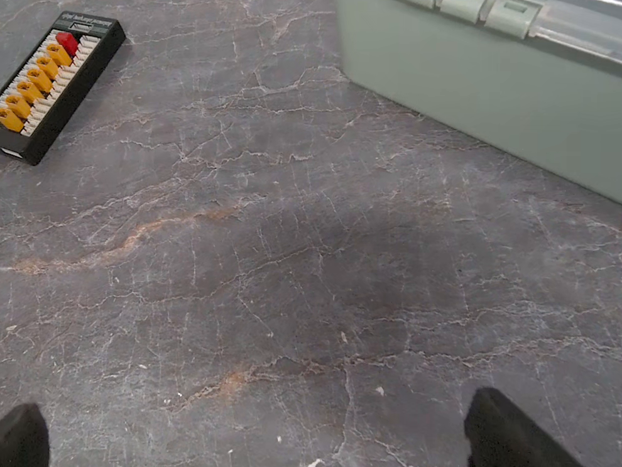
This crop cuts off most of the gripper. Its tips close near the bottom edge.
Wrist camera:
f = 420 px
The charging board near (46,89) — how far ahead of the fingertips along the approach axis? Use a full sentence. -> Ignoring sideways offset, the charging board near (46,89) is ahead of the fingertips along the tool axis by 299 mm.
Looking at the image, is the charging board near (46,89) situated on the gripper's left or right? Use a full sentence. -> Horizontally, the charging board near (46,89) is offset from the gripper to the left.
